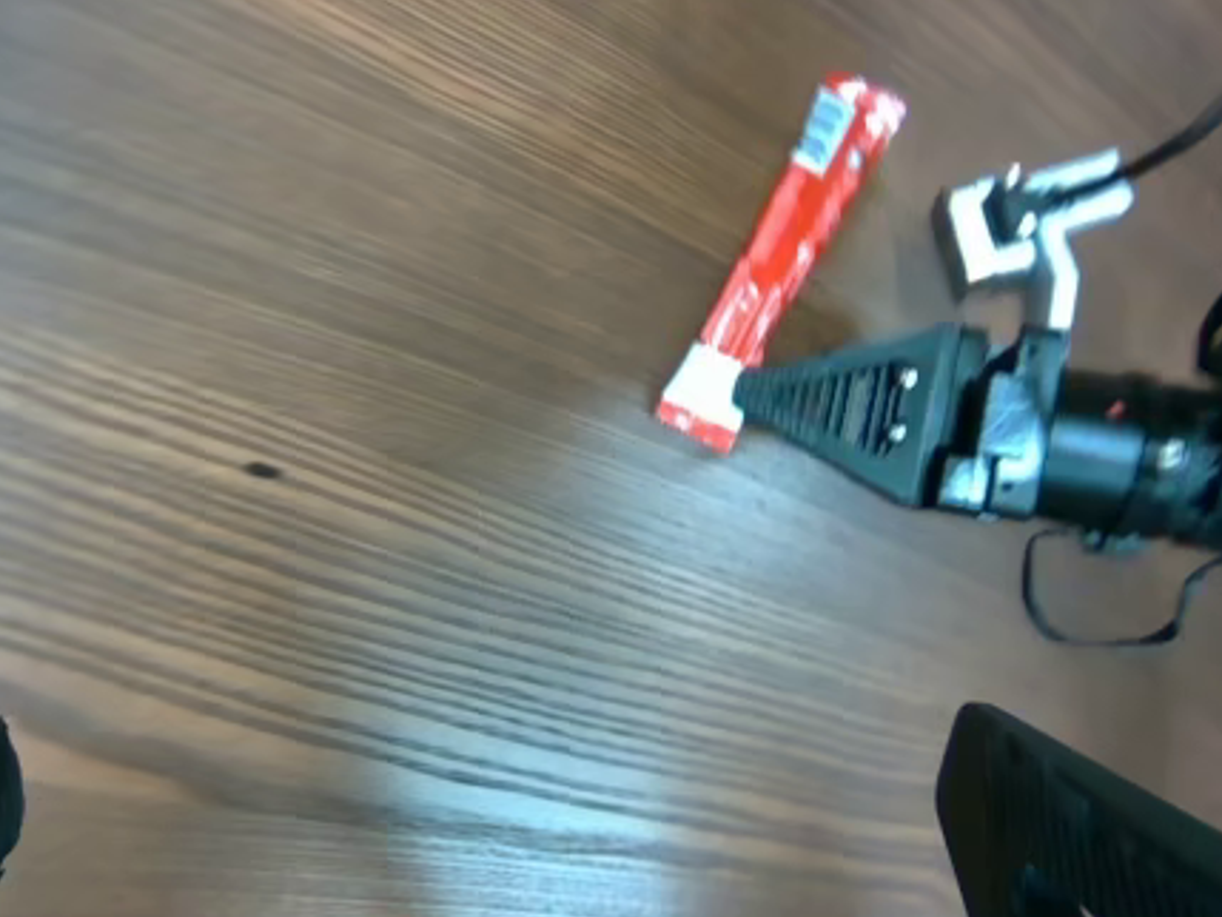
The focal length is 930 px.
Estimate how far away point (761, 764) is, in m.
0.450
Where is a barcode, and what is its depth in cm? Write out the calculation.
Position in the image: (830, 121)
Edge pixels: (808, 168), (838, 98)
Apparent size = √((838 - 808)² + (168 - 98)²) = 76 px
Real size ≈ 3.1 cm
Depth = focal length × real size / apparent size = 930 × 3.1 / 76 = 37.9 cm
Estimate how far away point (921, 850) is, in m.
0.513
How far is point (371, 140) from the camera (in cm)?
31.1
